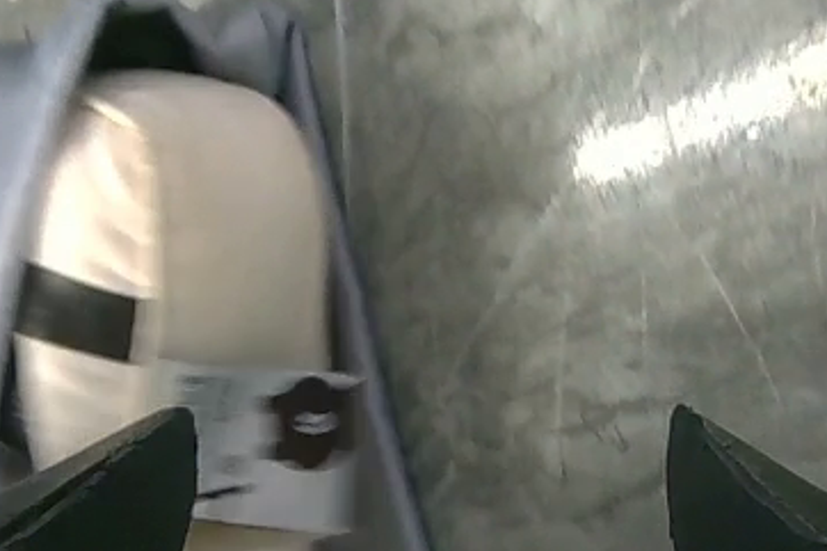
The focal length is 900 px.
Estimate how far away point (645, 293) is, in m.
0.191
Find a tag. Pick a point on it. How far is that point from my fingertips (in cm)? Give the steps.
Where the fingertips would meet: pixel (427, 429), depth: about 14.9 cm
Tag: pixel (275, 426), depth: about 20.0 cm
Ahead = object depth - fingertip depth = 20.0 - 14.9 = 5.1 cm
Right of the fingertips: about -3.6 cm
Down from the fingertips: about 0.6 cm
Distance = sqrt(ahead^2 + right^2 + down^2) = sqrt(5.1^2 + (-3.6)^2 + 0.6^2) = 6.3 cm
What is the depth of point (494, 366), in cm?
22.7
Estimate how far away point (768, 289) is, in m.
0.172
